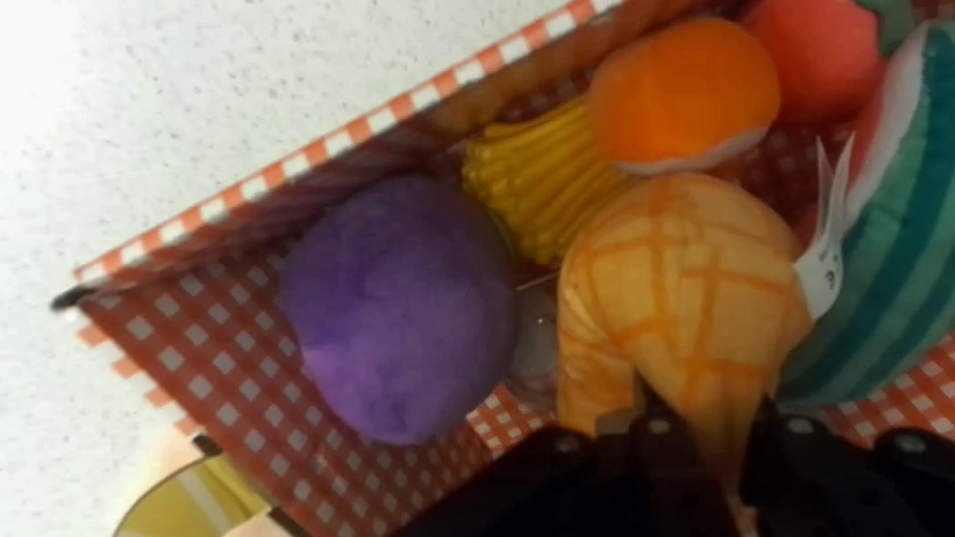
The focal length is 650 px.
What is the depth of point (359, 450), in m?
0.22
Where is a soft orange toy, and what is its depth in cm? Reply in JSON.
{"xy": [685, 87], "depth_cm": 16.1}
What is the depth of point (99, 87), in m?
0.22
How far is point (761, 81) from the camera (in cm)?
16.3
